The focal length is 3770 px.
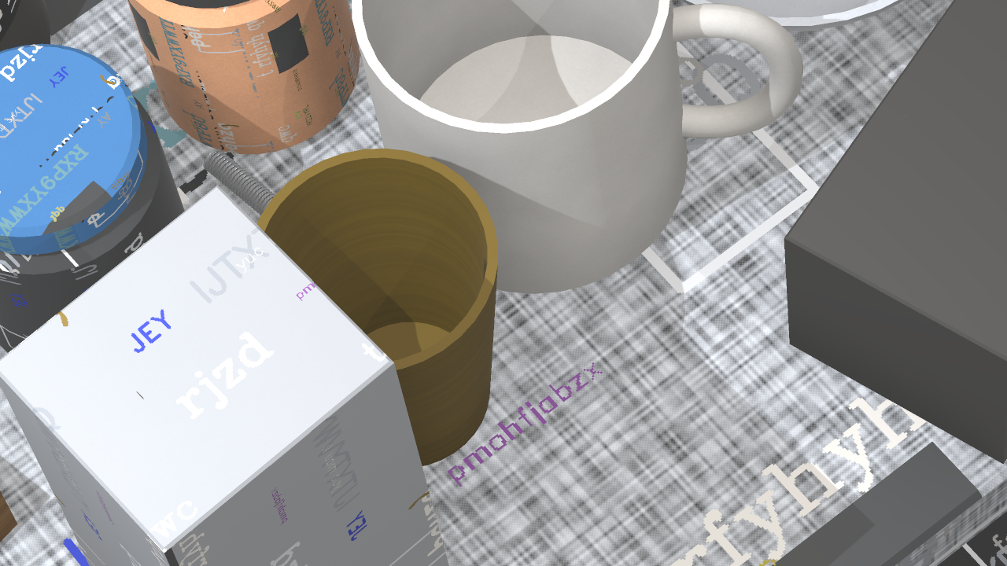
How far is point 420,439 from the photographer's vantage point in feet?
3.61

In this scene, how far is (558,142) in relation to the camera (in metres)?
1.07

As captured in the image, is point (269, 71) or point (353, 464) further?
point (269, 71)

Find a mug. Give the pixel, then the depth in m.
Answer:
(580, 159), 1.079 m

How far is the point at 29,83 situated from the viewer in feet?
3.56

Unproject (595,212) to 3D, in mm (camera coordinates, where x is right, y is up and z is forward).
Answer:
(27, 21, 1110)

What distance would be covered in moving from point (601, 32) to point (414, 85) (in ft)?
0.20

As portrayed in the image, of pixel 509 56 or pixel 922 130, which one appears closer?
pixel 922 130

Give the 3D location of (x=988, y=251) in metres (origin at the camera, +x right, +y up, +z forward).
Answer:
(0.137, 0.009, 1.061)

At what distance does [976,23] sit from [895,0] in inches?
2.02

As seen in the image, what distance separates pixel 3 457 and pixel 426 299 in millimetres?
137

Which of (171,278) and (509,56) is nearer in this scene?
(171,278)

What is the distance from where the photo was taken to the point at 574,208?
1.10m

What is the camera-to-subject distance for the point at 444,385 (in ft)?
3.50

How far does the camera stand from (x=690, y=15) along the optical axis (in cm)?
108.4

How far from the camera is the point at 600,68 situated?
3.859 feet

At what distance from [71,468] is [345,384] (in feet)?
0.25

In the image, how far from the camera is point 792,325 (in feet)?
3.67
